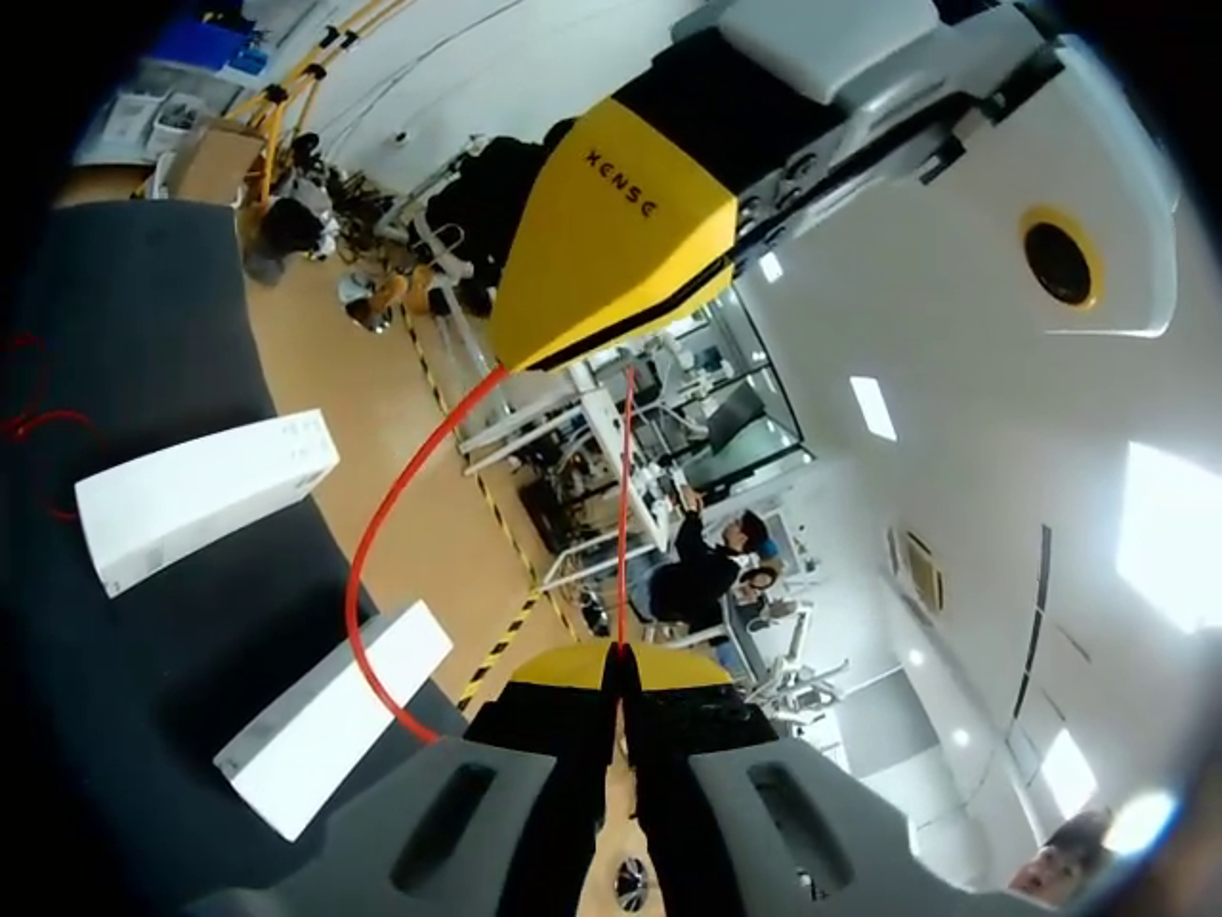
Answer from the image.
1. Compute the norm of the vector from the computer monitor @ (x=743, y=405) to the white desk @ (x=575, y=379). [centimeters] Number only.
91.4
